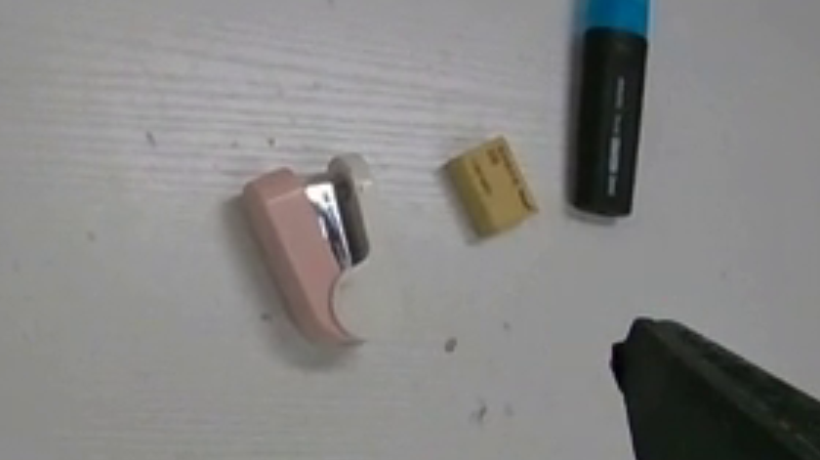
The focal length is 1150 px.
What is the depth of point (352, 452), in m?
0.40
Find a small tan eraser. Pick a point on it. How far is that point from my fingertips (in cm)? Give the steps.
Where the fingertips would meet: at (279, 343), depth ~ 14.9 cm
Small tan eraser: at (487, 180), depth ~ 42.4 cm
Ahead = object depth - fingertip depth = 42.4 - 14.9 = 27.5 cm
Right of the fingertips ~ 6.6 cm
Down from the fingertips ~ -3.0 cm
Distance = sqrt(ahead**2 + right**2 + down**2) = sqrt(27.5**2 + 6.6**2 + (-3.0)**2) = 28.4 cm
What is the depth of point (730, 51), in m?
0.49
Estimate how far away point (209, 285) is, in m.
0.39
